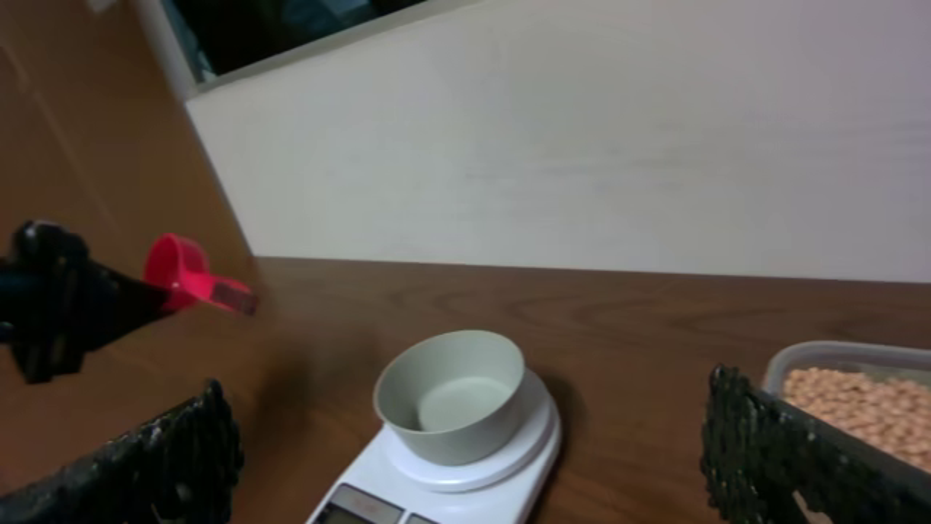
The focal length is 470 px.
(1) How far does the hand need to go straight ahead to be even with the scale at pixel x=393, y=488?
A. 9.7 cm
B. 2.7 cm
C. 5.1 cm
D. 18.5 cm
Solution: D
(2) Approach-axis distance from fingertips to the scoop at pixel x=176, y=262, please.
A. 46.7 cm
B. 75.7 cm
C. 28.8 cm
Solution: C
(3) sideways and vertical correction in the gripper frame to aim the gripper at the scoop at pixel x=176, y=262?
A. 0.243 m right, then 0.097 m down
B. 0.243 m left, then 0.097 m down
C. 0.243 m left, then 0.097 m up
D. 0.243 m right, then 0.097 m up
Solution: B
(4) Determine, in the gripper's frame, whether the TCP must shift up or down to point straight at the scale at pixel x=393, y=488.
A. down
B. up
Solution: A
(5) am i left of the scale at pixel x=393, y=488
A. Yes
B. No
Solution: B
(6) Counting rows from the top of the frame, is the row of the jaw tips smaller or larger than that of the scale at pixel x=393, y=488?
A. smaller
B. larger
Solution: A
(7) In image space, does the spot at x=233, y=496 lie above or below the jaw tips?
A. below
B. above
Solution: A
